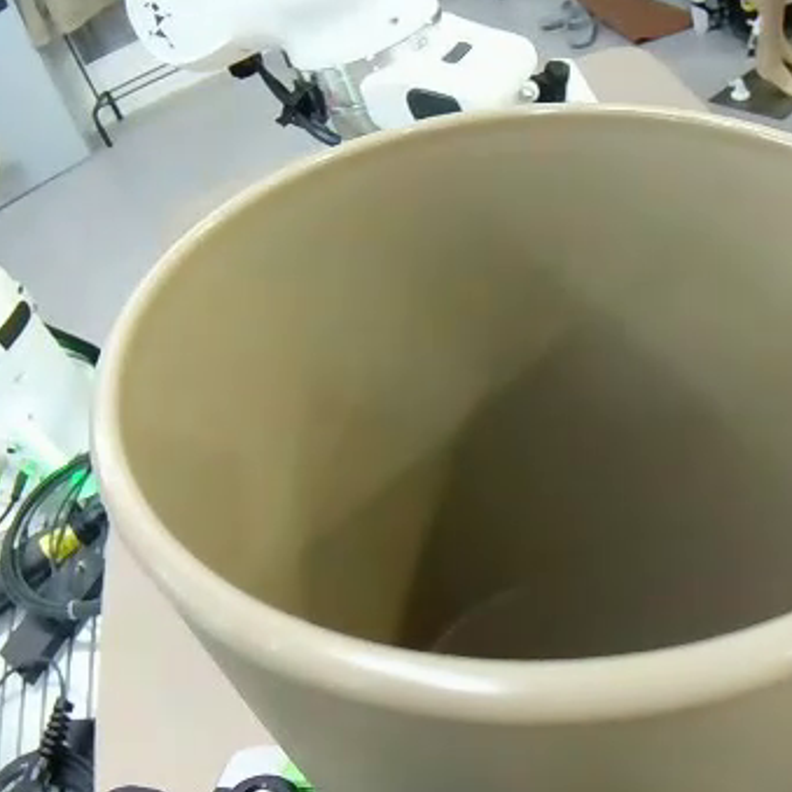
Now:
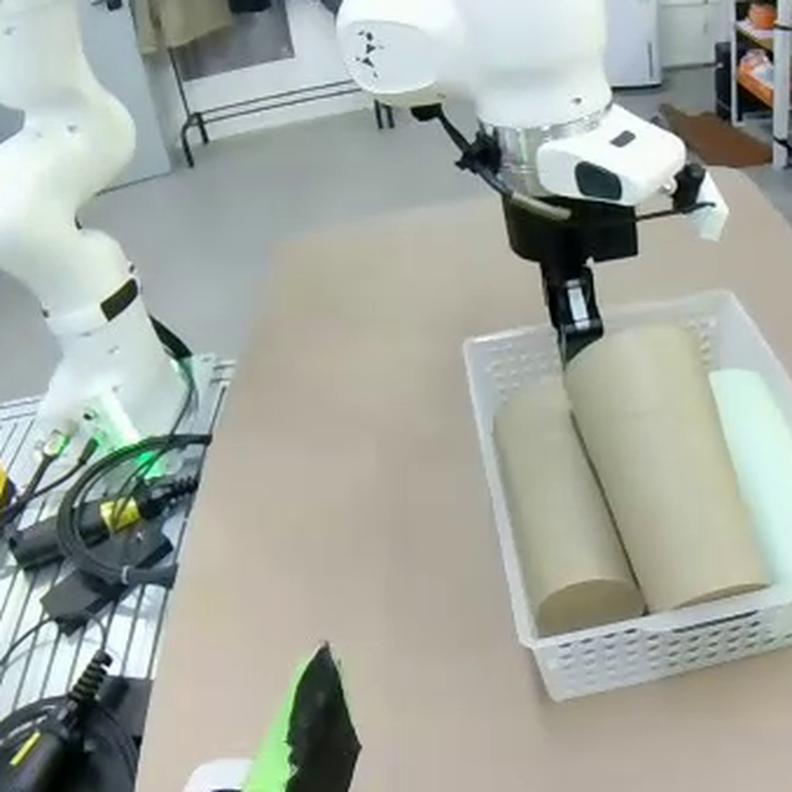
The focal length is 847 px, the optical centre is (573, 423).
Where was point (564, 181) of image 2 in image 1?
[397, 114]
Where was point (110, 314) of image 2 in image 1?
[7, 342]
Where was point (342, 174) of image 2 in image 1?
[258, 121]
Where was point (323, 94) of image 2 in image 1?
hidden
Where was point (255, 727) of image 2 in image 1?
[197, 774]
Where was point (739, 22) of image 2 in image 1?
out of view
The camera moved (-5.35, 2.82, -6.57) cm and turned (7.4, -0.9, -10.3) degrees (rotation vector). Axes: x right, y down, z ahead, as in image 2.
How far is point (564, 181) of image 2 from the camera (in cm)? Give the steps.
Same point in image 1: (397, 114)
Lens distortion: too large to triangulate
Estimated depth ≈ 48.5 cm
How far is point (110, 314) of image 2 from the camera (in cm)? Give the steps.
Same point in image 1: (7, 342)
Lens distortion: too large to triangulate
Estimated depth ≈ 80.8 cm
